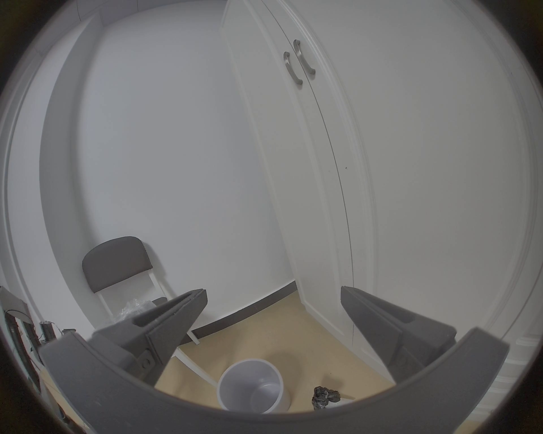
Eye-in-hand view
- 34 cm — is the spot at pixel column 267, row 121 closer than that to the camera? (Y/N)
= N
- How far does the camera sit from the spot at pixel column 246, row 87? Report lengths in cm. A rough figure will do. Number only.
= 46
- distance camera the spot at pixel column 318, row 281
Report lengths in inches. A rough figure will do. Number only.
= 21
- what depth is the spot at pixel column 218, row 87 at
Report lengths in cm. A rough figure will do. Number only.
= 67
